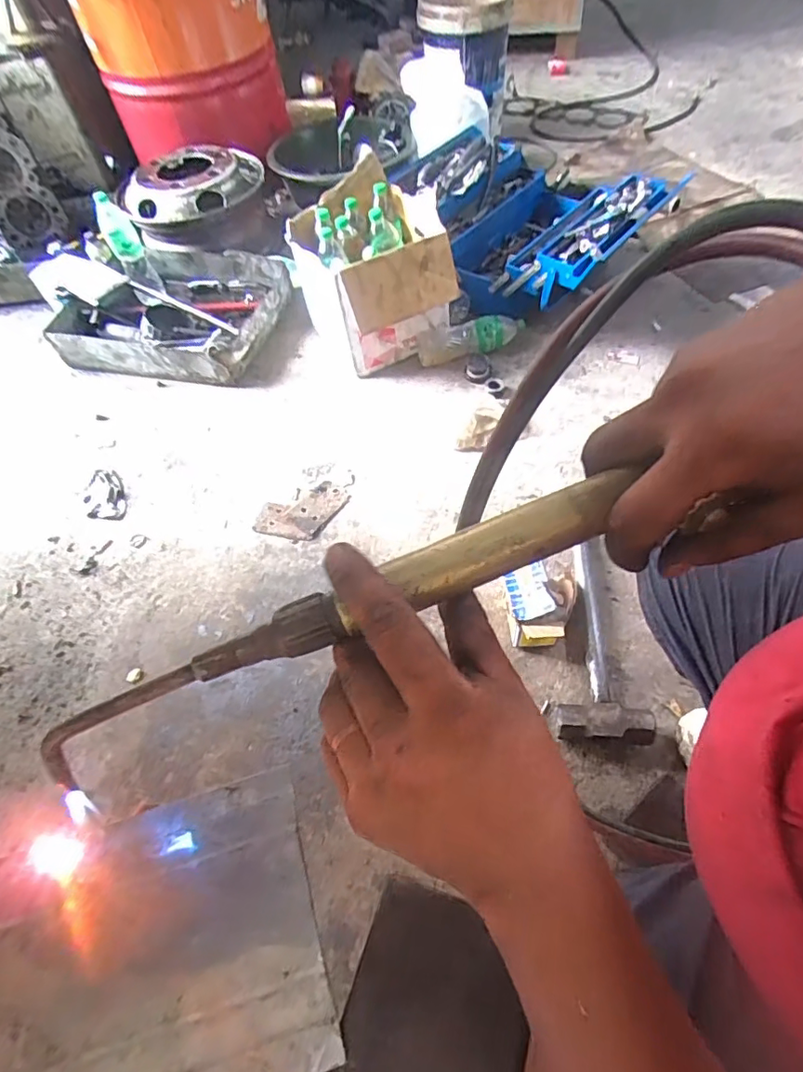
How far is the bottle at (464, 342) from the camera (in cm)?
132.2
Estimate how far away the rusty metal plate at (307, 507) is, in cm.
112.5
